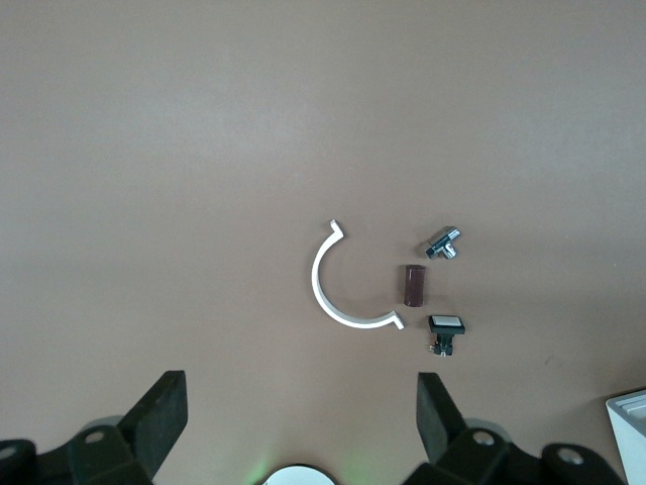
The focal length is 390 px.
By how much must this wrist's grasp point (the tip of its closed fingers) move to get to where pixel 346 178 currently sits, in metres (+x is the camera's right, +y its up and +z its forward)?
(0.041, 0.166, 0.432)

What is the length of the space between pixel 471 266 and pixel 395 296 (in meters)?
0.13

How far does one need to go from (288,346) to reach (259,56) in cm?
45.6

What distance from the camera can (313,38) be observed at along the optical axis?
22.17 inches

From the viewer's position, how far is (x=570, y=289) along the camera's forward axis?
1.966 feet

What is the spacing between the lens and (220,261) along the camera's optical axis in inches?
25.10

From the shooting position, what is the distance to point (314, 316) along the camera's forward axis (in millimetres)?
642

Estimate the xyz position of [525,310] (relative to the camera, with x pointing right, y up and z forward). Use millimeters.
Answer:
(313, -100, 611)

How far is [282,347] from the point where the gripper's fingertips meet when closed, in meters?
0.51

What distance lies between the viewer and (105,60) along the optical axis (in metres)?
0.59

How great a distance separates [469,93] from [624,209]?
0.29 m

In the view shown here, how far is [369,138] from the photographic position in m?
0.58

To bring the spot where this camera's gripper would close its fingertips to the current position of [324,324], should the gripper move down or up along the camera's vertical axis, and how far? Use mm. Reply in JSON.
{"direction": "down", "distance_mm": 66}

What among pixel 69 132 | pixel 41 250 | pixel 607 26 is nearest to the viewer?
pixel 607 26

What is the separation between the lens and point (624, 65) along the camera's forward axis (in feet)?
1.76

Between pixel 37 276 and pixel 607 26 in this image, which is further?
pixel 37 276

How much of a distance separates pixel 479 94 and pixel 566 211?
0.711 ft

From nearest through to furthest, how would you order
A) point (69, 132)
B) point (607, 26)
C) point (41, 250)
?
point (607, 26) → point (69, 132) → point (41, 250)

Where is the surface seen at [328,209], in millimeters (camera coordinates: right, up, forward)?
(4, 57, 608)

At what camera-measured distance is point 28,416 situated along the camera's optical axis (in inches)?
28.45

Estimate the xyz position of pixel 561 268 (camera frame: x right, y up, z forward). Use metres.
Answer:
(0.360, -0.033, 0.594)

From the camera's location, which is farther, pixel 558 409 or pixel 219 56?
pixel 558 409

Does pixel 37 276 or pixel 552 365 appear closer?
pixel 552 365

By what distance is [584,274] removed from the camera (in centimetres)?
59.3

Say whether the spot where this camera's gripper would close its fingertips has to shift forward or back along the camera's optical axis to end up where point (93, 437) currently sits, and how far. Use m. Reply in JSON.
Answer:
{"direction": "back", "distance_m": 0.061}

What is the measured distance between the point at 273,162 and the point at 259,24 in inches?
7.76

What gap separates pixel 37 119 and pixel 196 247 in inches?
12.64
